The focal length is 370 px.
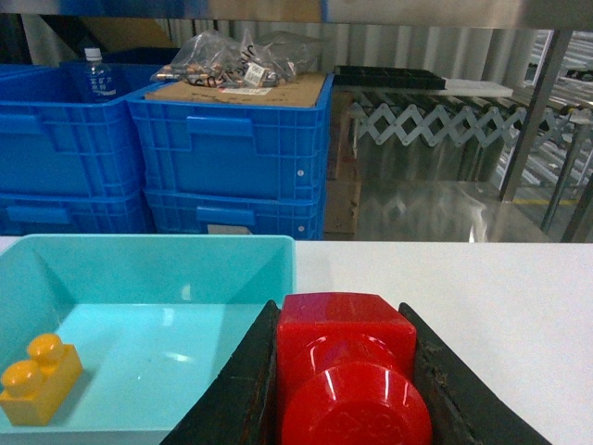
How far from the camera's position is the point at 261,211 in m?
0.648

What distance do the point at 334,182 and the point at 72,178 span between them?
2.141 feet

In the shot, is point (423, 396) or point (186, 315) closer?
point (423, 396)

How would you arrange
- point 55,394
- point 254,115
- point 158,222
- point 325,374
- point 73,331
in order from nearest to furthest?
1. point 325,374
2. point 55,394
3. point 73,331
4. point 254,115
5. point 158,222

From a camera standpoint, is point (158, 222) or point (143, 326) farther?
point (158, 222)

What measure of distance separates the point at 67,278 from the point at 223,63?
519 millimetres

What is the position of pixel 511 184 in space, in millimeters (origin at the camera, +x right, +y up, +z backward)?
(767, 170, -1341)

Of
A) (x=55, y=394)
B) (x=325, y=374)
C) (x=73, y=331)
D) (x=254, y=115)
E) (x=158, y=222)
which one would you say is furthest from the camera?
(x=158, y=222)

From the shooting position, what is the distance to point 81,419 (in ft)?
1.094

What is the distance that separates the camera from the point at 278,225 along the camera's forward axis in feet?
2.165

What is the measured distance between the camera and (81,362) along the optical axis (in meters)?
0.374

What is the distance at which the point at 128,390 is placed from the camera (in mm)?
364

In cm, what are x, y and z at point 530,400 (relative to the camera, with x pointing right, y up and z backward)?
(23.7, -17.3, -38.1)

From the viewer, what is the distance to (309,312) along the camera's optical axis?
0.089 meters

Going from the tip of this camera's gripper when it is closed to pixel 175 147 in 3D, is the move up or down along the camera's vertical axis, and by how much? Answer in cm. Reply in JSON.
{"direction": "up", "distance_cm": 16.1}

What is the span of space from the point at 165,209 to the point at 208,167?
0.121 meters

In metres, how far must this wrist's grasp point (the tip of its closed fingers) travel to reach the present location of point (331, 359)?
0.027

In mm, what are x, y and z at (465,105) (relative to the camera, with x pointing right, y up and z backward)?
(655, 503, -1467)

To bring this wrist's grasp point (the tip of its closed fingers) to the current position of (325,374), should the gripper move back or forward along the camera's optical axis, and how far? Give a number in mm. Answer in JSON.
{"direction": "back", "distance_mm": 33}

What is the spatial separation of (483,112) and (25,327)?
159.7 centimetres

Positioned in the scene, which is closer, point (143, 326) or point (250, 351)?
point (250, 351)

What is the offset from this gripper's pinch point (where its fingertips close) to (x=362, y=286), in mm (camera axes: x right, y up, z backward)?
(78, -55, -421)

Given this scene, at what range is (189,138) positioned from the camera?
599 millimetres

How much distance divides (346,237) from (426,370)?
3.472 ft

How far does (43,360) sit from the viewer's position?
1.083 feet

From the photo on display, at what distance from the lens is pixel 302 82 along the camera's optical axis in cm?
80.0

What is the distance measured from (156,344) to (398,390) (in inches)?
15.95
